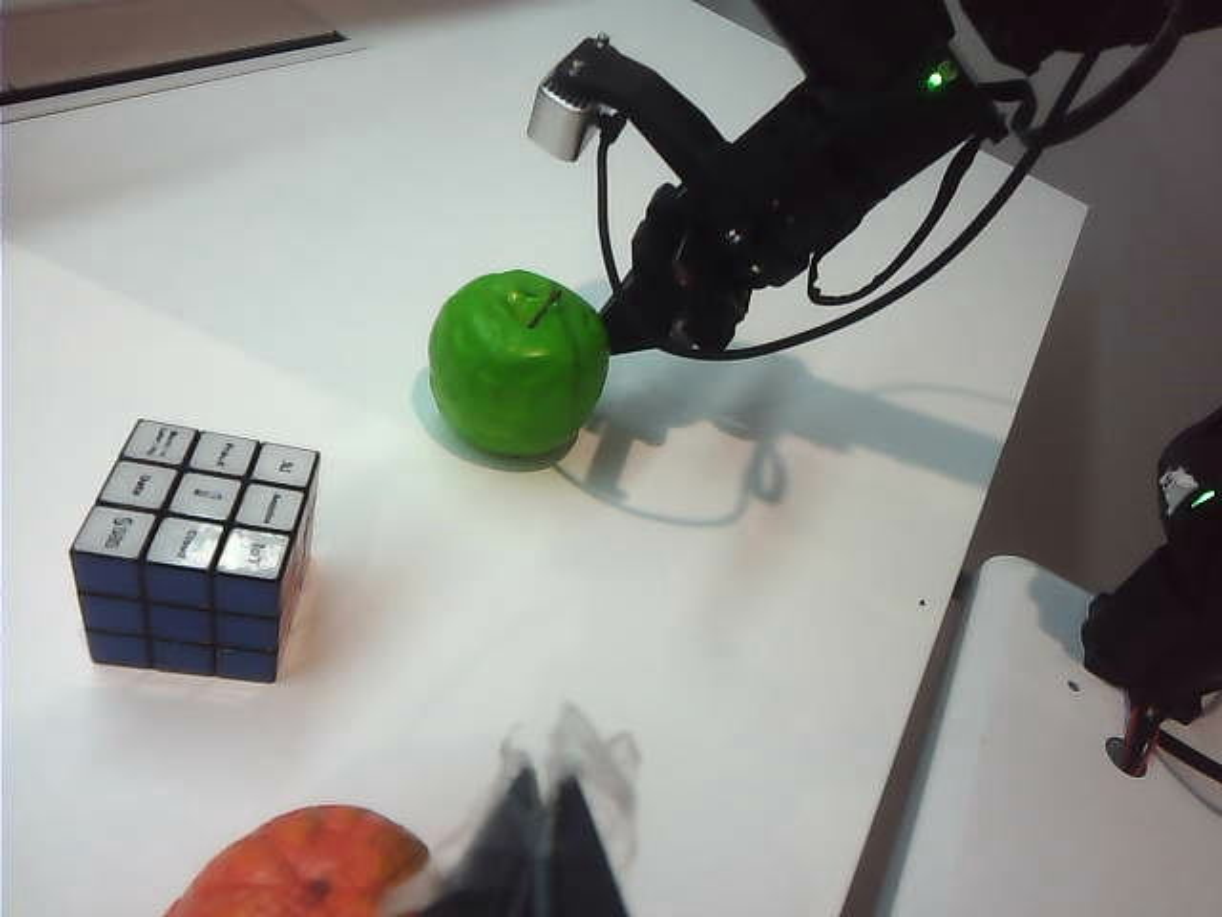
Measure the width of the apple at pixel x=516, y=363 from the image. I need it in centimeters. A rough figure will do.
8
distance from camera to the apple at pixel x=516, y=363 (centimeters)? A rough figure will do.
36
